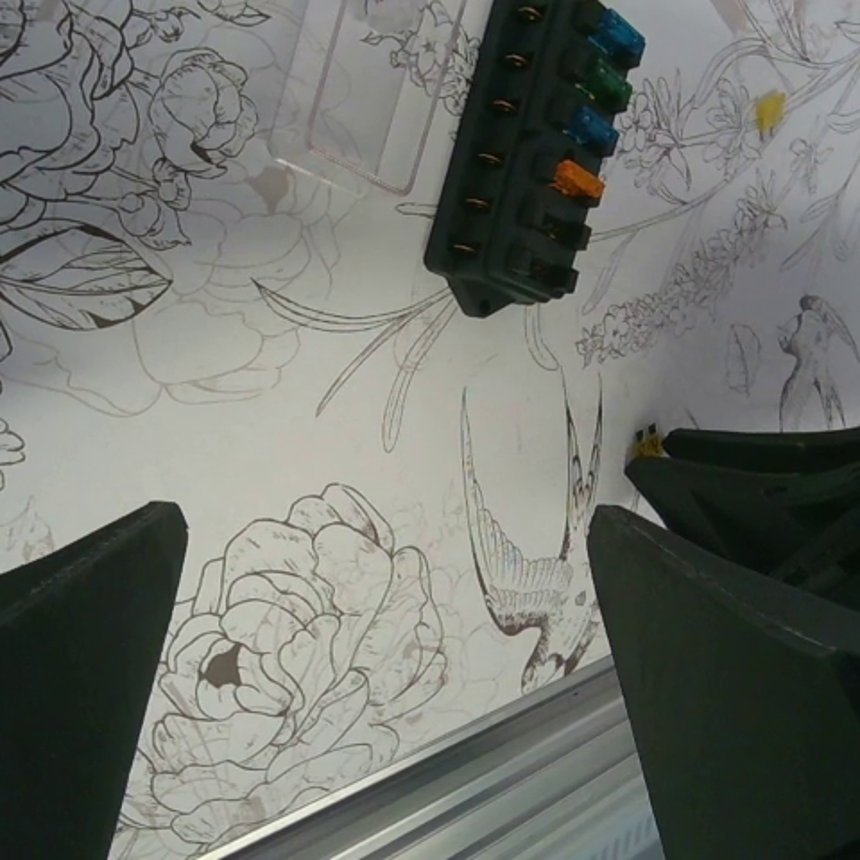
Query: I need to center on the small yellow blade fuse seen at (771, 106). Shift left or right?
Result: Right
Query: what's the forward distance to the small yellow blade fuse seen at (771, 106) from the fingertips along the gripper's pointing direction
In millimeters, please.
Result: 255 millimeters
